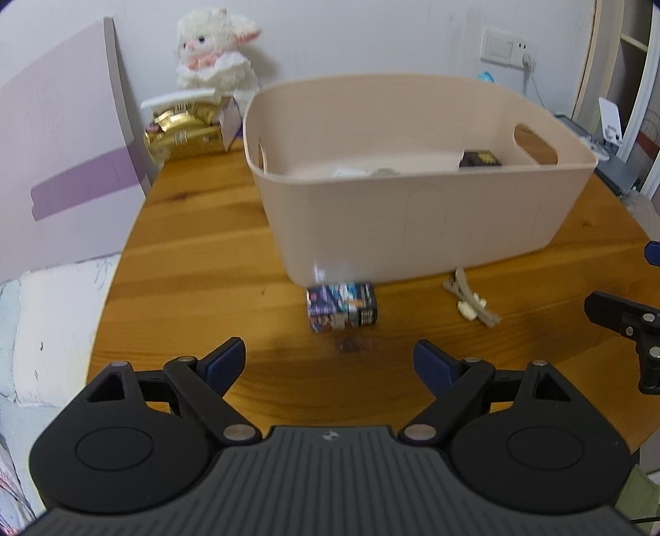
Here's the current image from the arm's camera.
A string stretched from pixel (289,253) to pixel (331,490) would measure 17.3 centimetres.
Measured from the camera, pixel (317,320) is 21.7 centimetres away.
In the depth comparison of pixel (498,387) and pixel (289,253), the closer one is pixel (498,387).
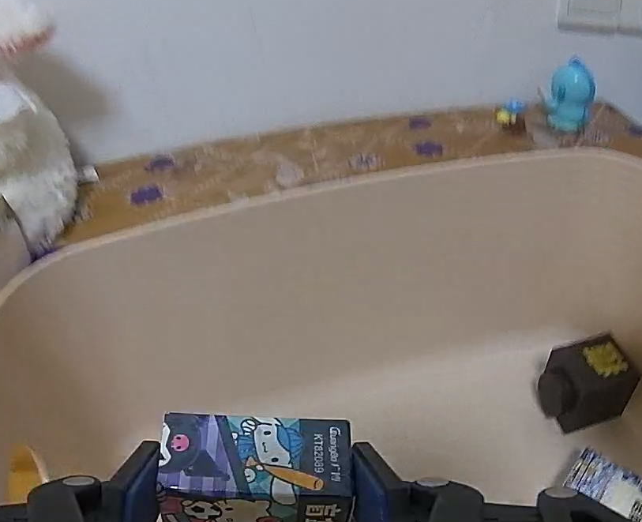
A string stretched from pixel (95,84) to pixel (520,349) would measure 41.0 centimetres.
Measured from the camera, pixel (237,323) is 25.1 centimetres away.
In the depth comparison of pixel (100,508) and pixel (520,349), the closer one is pixel (100,508).
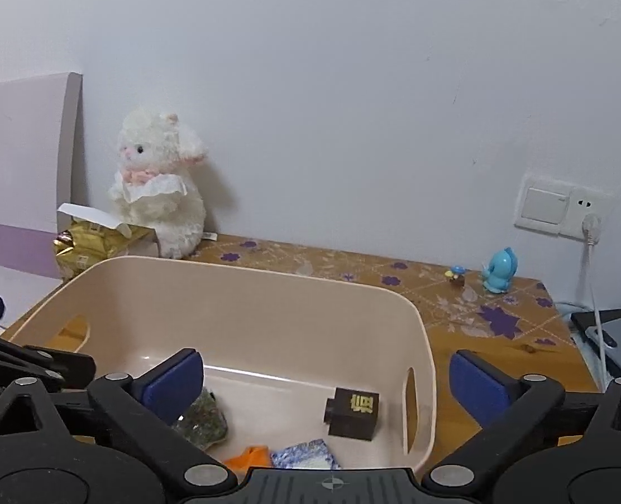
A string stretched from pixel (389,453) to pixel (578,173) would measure 53.6 centimetres.
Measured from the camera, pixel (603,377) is 46.9 centimetres away.
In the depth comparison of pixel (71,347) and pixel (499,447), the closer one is pixel (499,447).
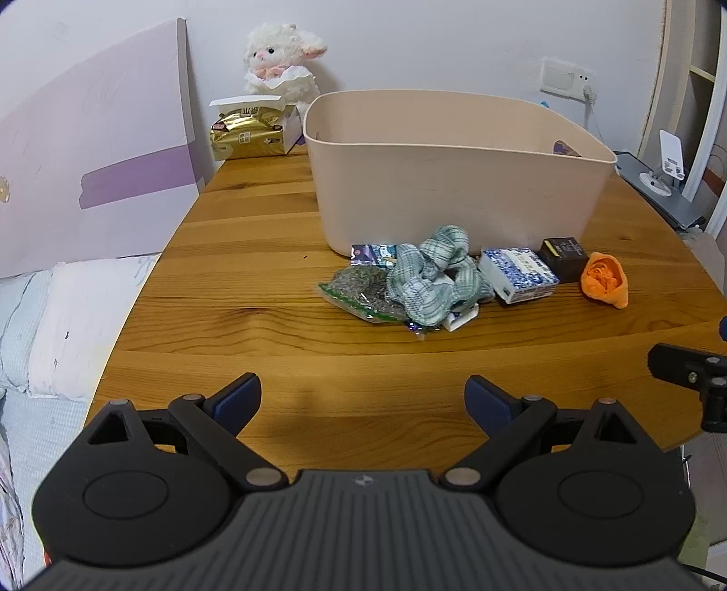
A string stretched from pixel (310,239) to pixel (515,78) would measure 64.0 centimetres.
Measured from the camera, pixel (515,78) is 59.2 centimetres away.
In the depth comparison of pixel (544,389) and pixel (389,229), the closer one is pixel (544,389).
